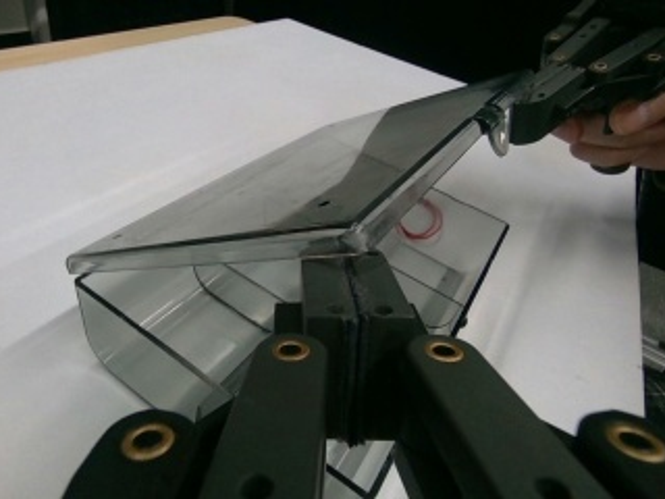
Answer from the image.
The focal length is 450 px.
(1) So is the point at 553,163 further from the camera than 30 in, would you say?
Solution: No
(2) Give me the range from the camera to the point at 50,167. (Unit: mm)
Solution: Approximately 274 mm
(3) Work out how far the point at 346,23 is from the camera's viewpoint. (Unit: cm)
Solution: Approximately 115.2 cm
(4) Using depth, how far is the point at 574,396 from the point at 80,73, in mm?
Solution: Approximately 443 mm
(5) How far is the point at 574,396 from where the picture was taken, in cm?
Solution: Approximately 23.4 cm
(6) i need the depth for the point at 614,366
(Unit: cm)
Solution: Approximately 25.8 cm
